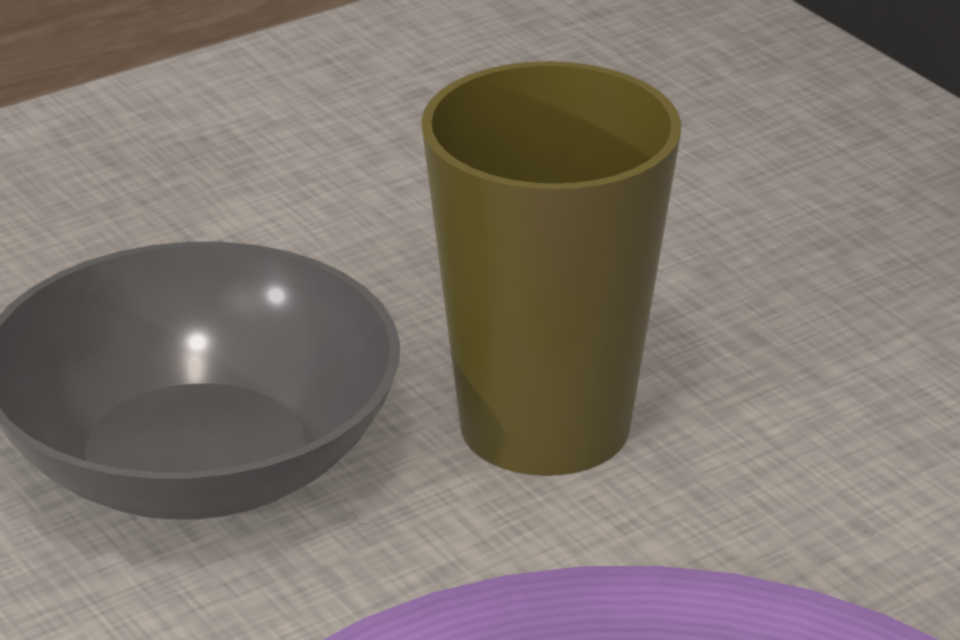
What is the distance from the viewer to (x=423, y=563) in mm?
805

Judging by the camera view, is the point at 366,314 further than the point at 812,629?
Yes

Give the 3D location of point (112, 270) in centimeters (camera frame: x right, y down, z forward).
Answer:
(-11.6, -1.6, 87.2)

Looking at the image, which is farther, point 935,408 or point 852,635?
point 935,408

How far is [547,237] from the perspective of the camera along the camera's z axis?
783 millimetres

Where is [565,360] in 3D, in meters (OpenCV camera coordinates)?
(0.025, 0.012, 0.812)

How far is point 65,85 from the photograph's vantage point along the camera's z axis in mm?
2317

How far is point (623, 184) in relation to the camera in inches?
30.63

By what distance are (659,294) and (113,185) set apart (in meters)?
0.203

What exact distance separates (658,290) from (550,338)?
0.423ft

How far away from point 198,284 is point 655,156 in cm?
17.1

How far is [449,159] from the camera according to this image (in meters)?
0.785

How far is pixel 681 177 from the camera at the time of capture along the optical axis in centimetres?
99.1

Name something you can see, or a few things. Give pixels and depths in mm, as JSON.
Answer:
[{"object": "cup", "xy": [548, 253], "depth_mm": 786}]

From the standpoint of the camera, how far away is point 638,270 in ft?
2.641

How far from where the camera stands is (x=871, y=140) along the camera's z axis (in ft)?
3.325

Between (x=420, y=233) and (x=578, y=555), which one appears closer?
(x=578, y=555)
